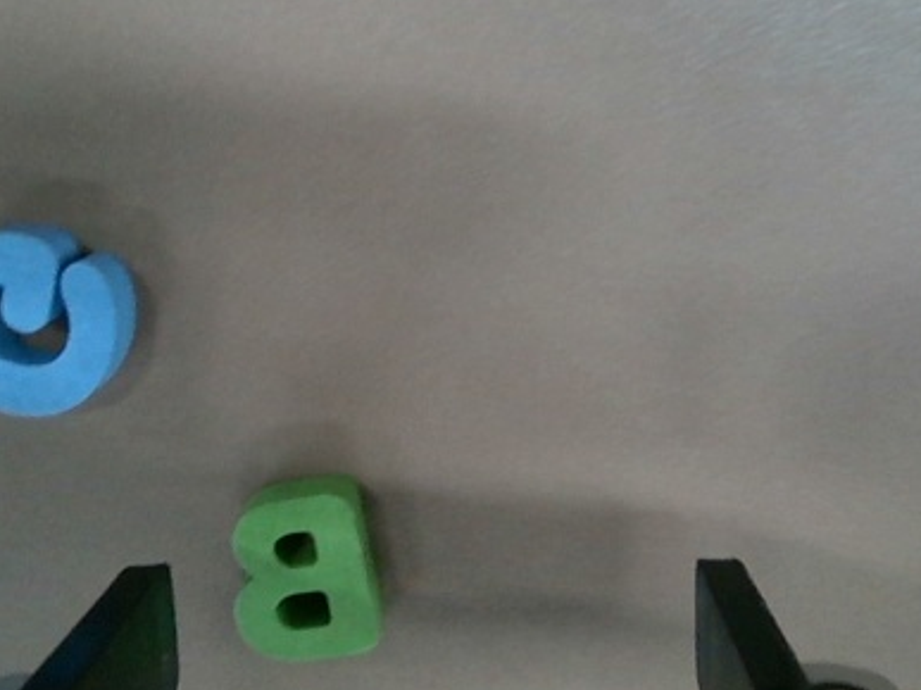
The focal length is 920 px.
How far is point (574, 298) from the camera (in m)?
0.160
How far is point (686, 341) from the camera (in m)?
0.161
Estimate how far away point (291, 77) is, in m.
0.153
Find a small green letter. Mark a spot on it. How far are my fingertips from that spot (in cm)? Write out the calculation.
Where the fingertips would meet: at (434, 584), depth ≈ 16.4 cm
Small green letter: at (308, 603), depth ≈ 16.8 cm
Ahead = object depth − fingertip depth = 16.8 − 16.4 = 0.4 cm
Right of the fingertips ≈ -2.3 cm
Down from the fingertips ≈ 0.5 cm
Total distance = √(ahead² + right² + down²) = √(0.4² + (-2.3)² + 0.5²) = 2.4 cm
